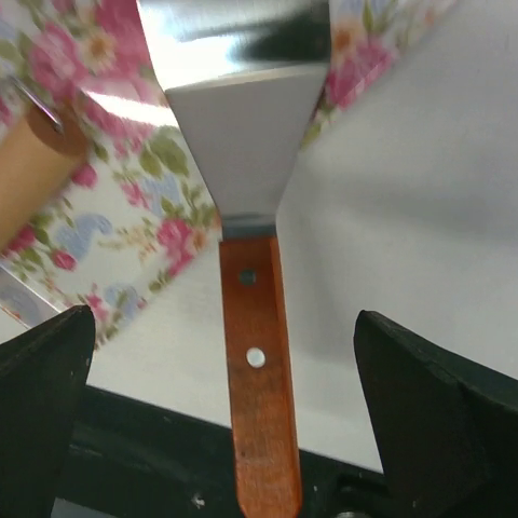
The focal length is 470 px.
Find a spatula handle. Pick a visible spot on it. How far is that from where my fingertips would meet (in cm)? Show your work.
Where the fingertips would meet: at (222, 316), depth ≈ 14.9 cm
Spatula handle: at (268, 479), depth ≈ 18.1 cm
Forward = object depth - fingertip depth = 18.1 - 14.9 = 3.2 cm
Right of the fingertips ≈ 1.7 cm
Down from the fingertips ≈ 6.8 cm
Straight-line distance = sqrt(forward^2 + right^2 + down^2) = sqrt(3.2^2 + 1.7^2 + 6.8^2) = 7.7 cm
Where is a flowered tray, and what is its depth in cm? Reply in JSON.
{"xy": [106, 245], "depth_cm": 24.3}
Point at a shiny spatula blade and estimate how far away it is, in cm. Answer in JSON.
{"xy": [240, 51], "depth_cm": 18.2}
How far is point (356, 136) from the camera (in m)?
0.194
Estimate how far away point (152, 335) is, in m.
0.270
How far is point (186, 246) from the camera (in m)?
0.223
